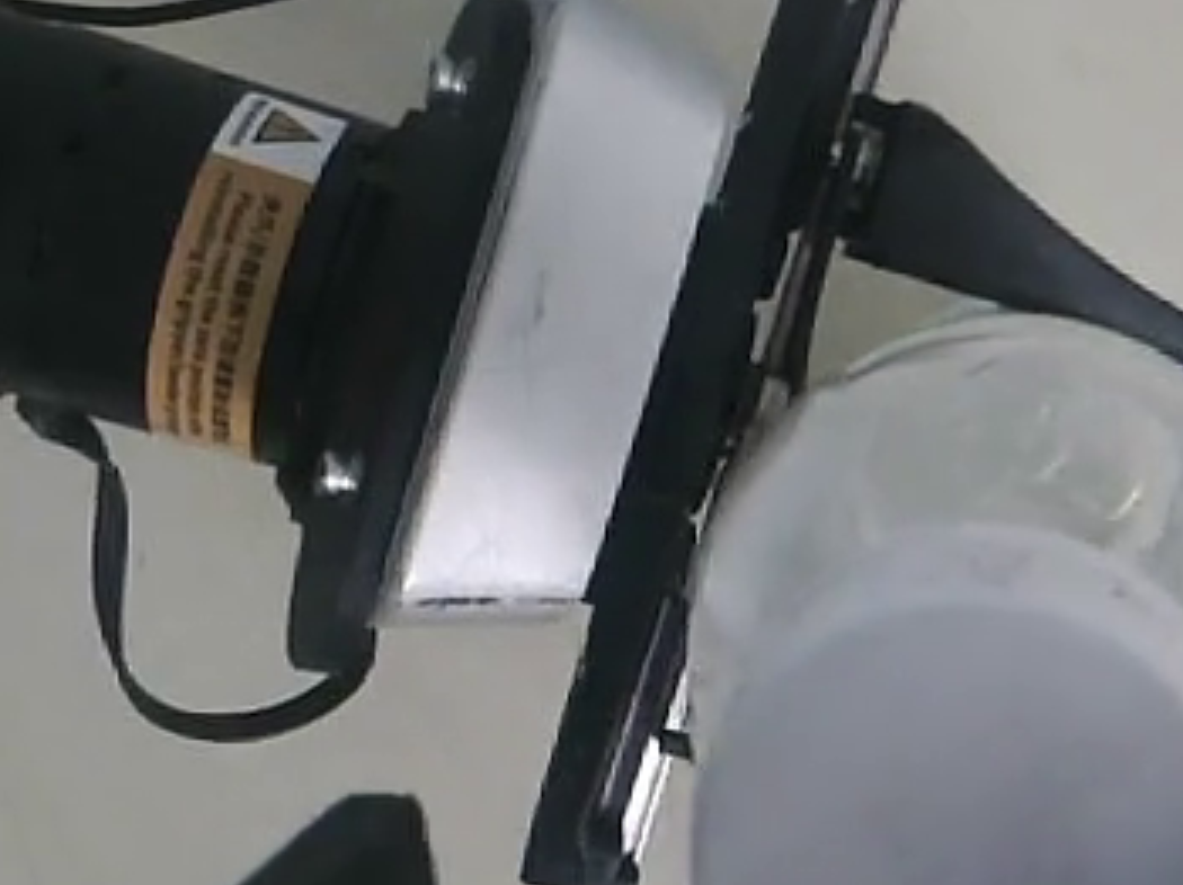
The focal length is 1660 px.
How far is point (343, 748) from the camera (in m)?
0.356
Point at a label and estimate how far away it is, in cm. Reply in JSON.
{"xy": [268, 160], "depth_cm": 24.1}
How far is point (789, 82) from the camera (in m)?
0.251
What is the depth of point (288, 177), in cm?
24.0
